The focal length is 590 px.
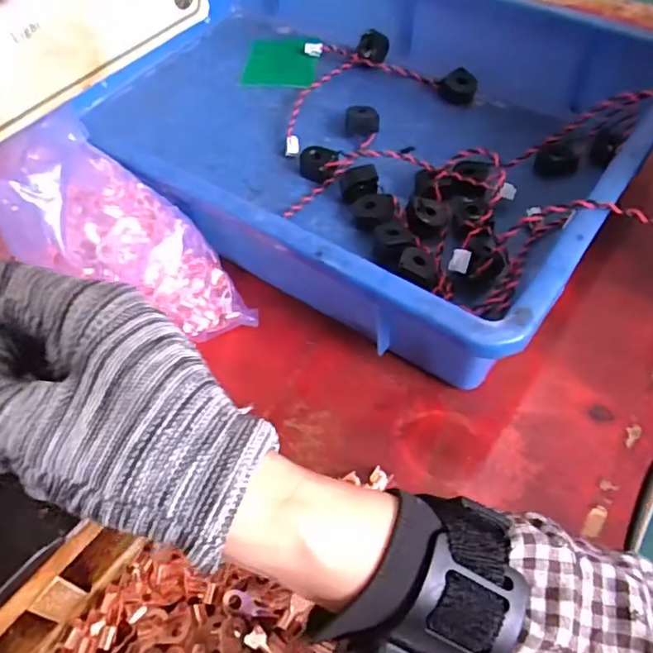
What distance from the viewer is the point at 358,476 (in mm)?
301

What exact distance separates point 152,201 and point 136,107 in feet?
0.68

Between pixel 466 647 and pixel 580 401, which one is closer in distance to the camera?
pixel 466 647

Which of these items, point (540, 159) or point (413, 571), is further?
point (540, 159)

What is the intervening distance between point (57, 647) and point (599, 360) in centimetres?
30.7

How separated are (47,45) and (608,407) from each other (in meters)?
0.30

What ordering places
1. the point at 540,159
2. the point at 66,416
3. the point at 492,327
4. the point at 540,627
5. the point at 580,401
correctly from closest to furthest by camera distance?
the point at 66,416 → the point at 540,627 → the point at 492,327 → the point at 580,401 → the point at 540,159

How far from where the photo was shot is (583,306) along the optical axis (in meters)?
0.35

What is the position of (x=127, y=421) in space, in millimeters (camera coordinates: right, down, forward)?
(-56, 27, 168)

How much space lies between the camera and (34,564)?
8.79 inches

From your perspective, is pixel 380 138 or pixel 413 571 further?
pixel 380 138

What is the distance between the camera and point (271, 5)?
55.4cm

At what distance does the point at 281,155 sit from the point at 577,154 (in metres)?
0.21

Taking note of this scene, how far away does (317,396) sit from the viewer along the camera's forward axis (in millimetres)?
334

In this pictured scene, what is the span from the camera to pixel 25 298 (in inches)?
7.37

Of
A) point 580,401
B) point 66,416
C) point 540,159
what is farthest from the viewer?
point 540,159

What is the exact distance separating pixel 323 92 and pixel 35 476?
1.313 feet

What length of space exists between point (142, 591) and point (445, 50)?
1.445 ft

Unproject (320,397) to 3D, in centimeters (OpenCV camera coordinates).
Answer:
(-0.3, 4.0, 33.4)

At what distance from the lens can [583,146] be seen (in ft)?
1.38

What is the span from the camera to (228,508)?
16.7 cm

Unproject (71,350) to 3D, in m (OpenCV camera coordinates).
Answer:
(-0.077, 0.007, 0.179)

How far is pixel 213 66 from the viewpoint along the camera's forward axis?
524mm
